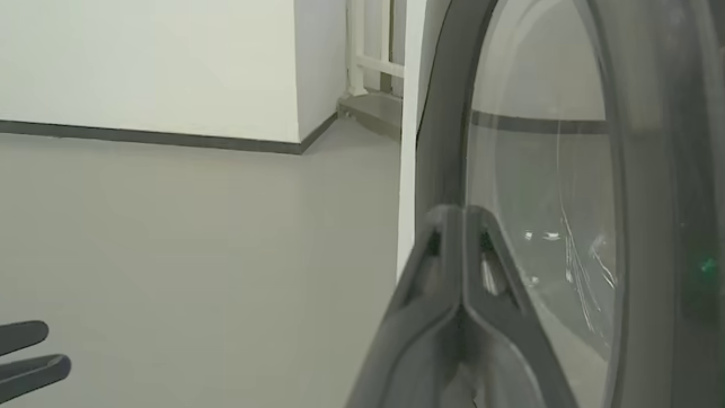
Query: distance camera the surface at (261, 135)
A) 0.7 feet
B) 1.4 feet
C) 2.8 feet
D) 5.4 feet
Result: D
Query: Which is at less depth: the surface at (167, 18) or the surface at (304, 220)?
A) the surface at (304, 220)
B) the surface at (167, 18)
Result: A
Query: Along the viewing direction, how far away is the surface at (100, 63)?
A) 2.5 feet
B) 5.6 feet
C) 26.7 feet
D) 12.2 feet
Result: B
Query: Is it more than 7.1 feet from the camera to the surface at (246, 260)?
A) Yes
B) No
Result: B
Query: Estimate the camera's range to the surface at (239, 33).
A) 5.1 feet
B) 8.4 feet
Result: A
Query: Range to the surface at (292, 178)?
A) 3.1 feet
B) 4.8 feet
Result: B
